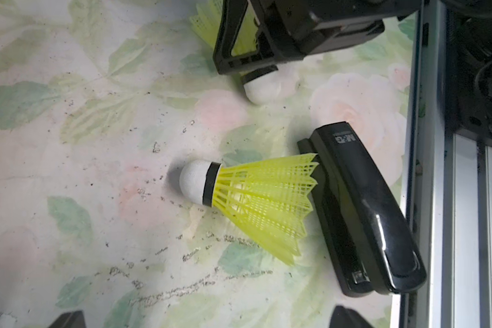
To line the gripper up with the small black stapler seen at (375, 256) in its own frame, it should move 95 mm right and 49 mm down.
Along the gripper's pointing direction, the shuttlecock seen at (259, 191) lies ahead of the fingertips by 86 mm.
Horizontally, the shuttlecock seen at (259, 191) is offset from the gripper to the right.
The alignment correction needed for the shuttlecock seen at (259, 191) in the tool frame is 30 mm right and 21 mm down.
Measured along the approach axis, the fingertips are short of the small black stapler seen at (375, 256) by 68 mm.
